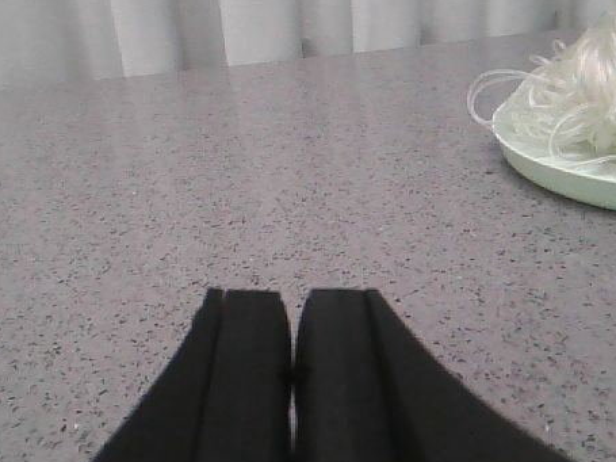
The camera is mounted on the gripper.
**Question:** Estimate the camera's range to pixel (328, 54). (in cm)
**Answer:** 73.4

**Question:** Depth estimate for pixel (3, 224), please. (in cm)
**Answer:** 38.7

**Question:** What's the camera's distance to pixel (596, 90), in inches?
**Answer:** 13.3

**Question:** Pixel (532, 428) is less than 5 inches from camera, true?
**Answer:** no

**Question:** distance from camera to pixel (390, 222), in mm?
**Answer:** 333

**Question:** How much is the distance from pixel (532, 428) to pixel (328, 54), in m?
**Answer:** 0.588

